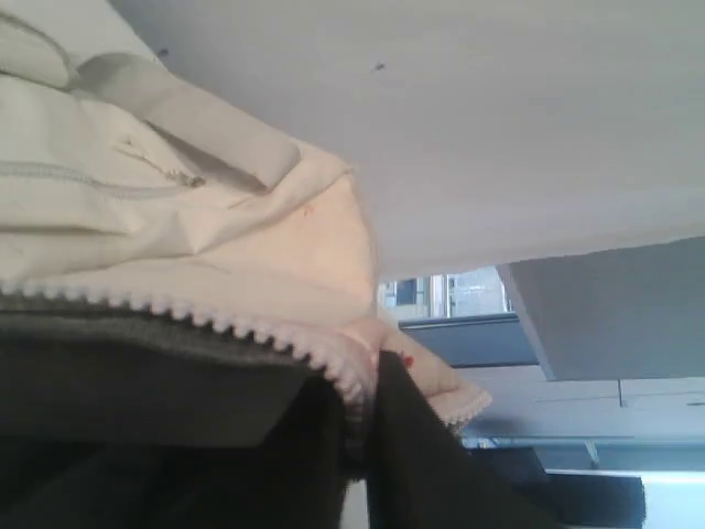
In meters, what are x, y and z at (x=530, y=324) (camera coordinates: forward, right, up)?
(1.552, 0.512, -0.239)

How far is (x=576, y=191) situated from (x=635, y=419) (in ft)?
6.626

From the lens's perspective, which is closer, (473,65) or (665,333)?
(473,65)

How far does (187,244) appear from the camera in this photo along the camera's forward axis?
0.982ft

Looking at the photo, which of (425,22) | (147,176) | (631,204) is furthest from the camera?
(631,204)

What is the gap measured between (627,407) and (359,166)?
1954mm

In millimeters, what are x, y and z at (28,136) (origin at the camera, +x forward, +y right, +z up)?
(270, -159, 52)

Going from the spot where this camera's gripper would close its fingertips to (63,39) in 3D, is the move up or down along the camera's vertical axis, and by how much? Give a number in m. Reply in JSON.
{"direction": "up", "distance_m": 0.164}

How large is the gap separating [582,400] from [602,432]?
510 millimetres

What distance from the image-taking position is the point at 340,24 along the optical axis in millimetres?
464

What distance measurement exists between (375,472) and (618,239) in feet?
2.379

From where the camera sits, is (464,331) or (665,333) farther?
(464,331)

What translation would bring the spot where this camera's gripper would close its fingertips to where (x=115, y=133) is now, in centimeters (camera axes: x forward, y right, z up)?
(20.4, -14.1, 9.5)

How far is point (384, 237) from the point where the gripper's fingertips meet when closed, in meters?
0.642

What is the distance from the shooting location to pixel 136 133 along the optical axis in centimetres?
32.8

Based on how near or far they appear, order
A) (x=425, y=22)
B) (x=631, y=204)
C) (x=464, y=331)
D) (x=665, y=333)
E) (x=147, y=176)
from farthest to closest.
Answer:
(x=464, y=331) > (x=665, y=333) > (x=631, y=204) > (x=425, y=22) > (x=147, y=176)

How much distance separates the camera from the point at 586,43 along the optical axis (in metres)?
0.463

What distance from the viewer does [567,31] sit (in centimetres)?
45.4

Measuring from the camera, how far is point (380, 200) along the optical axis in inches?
26.88

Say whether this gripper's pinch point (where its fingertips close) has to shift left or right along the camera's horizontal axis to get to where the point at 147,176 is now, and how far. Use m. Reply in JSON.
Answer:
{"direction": "left", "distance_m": 0.121}

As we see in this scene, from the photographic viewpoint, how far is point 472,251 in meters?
0.779

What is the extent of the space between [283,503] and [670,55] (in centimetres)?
52.2

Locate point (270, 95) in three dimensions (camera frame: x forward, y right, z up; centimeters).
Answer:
(54.0, -8.0, 14.4)

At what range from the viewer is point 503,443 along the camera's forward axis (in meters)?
2.868

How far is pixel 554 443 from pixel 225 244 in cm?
297.5

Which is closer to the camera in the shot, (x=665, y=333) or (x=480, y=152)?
(x=480, y=152)

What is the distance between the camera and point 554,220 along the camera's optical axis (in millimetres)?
695
